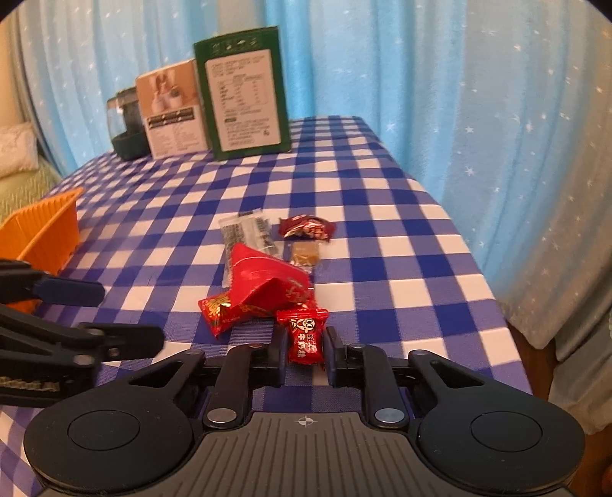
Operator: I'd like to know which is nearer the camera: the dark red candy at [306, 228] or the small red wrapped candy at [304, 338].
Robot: The small red wrapped candy.
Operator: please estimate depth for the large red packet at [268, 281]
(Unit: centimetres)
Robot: 16.5 centimetres.
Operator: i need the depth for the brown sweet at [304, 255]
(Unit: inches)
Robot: 8.9 inches.
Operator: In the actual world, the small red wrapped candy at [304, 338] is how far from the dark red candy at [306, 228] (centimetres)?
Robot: 13.0 centimetres.
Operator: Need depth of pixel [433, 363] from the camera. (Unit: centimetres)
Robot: 8.1 centimetres.
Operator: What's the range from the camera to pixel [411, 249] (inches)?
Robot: 9.3 inches.
